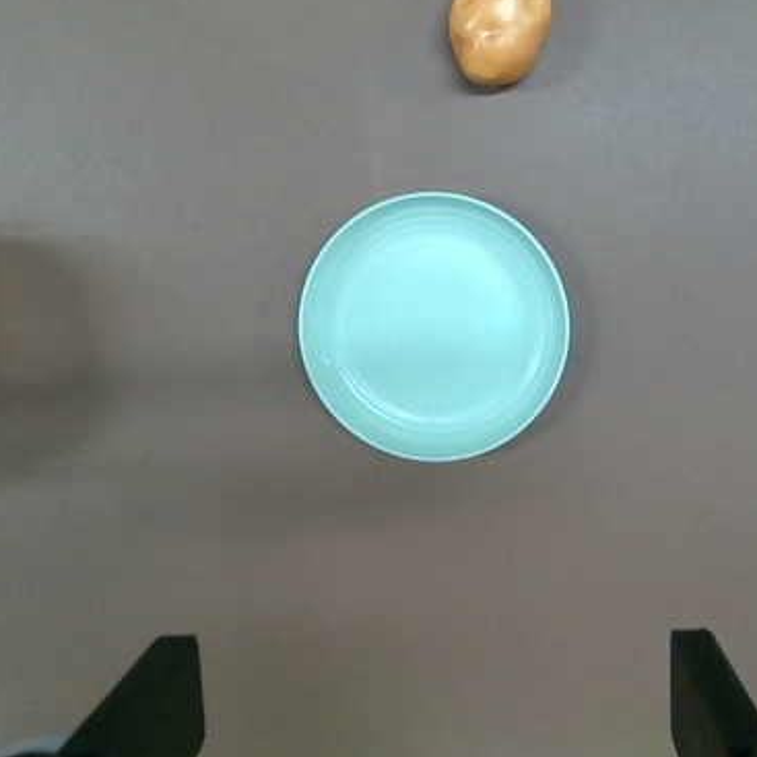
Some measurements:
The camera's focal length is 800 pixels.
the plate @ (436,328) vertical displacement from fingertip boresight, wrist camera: up by 14 millimeters
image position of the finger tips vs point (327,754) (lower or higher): higher
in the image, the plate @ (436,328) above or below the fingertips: above
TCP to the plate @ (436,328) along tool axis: 442 millimeters
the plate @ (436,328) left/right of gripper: left
